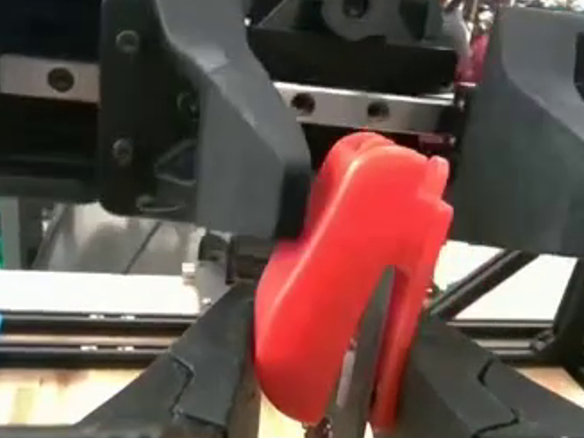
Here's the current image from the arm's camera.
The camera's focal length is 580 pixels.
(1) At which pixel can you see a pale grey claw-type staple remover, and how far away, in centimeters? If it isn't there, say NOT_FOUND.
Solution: NOT_FOUND
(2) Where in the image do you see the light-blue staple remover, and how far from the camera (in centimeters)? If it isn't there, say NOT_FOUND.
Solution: NOT_FOUND
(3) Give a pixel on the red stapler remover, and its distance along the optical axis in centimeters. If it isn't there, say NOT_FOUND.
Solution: (358, 279), 8cm
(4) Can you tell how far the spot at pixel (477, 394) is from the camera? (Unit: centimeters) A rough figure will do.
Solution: 7cm
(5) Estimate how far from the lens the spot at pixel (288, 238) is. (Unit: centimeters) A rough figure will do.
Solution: 8cm
